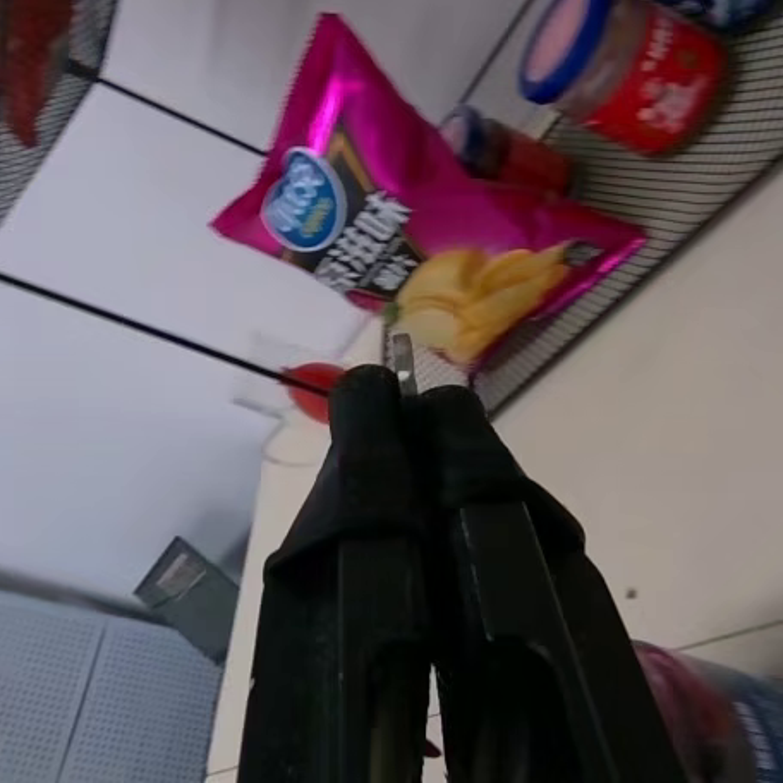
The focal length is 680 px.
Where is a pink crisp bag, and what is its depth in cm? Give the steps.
Position in the image: (364, 200)
Edge pixels: (280, 125), (544, 313)
Size in the image = √((544 - 280)² + (313 - 125)²) = 324 px
Real size ≈ 17.7 cm
Distance = focal length × real size / size in the image = 680 × 17.7 / 324 = 37.1 cm
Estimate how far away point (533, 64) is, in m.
0.34
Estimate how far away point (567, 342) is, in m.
0.37
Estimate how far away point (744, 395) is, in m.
0.26
